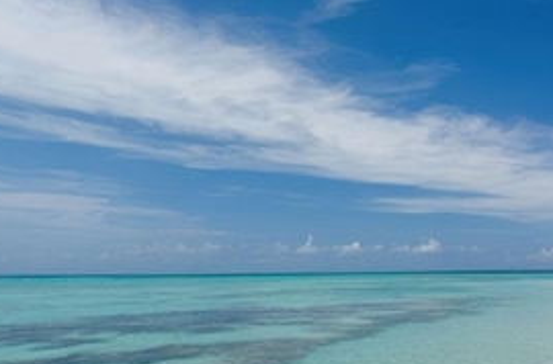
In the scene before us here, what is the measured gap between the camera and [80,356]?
1448 centimetres

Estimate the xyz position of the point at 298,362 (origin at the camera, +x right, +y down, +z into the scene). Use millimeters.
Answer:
(535, 4094, 11895)

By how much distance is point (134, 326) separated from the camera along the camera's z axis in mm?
22028

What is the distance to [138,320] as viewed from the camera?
24.8 m

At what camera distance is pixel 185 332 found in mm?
19322

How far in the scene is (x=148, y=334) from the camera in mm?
18972

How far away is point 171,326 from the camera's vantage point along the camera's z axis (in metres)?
21.6

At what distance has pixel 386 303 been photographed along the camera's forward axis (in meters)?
32.1

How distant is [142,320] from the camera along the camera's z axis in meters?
24.7

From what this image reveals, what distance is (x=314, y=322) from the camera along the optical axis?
21.6 metres

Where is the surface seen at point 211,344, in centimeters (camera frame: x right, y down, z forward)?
(-168, 470, 1574)
